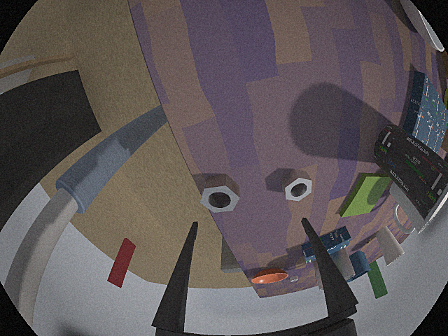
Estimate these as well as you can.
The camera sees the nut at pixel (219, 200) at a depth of 182 millimeters.
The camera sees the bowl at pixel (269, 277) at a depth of 362 millimeters.
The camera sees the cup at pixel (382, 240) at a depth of 250 millimeters.
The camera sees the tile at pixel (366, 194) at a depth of 174 millimeters.
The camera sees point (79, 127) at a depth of 820 millimeters.
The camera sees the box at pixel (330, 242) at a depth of 230 millimeters.
